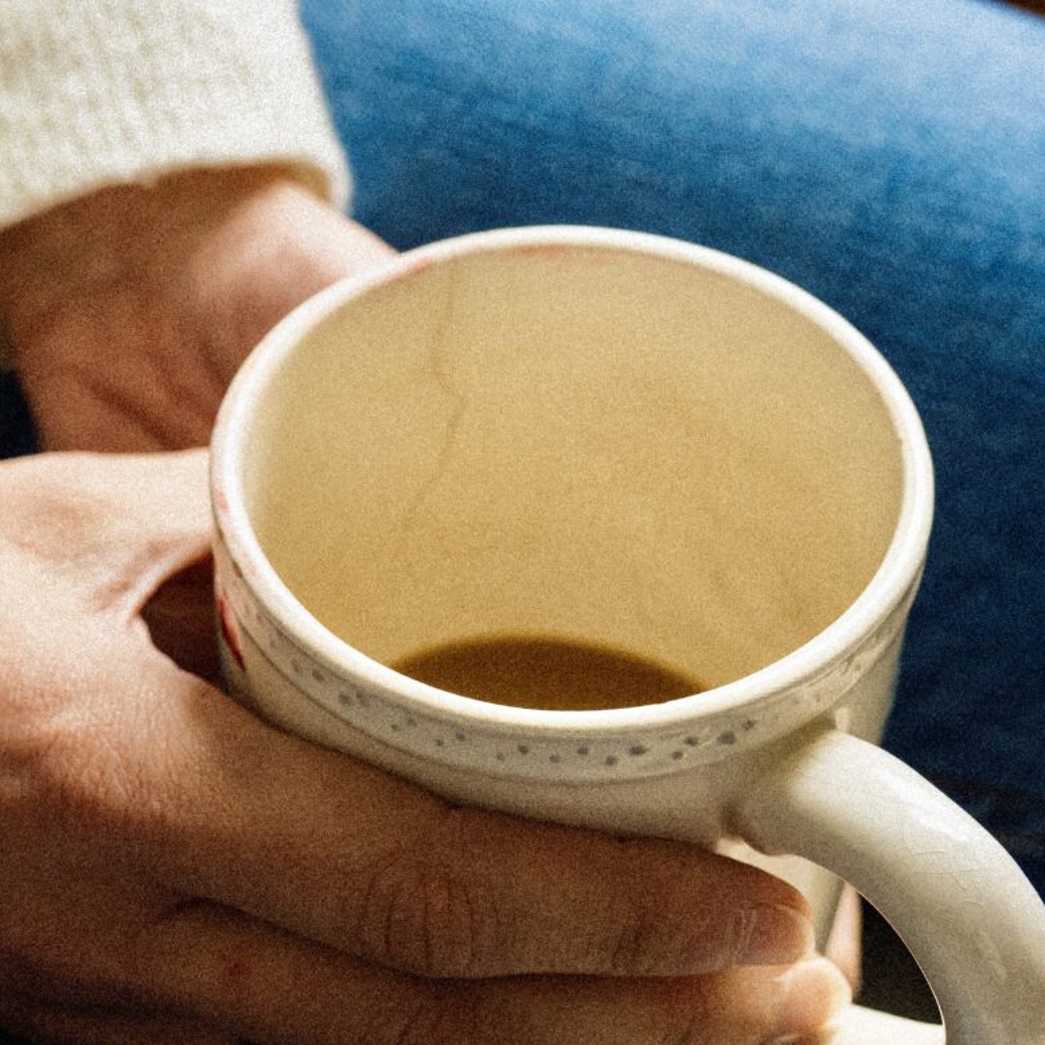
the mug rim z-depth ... 270 millimeters
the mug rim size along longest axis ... 82 millimeters
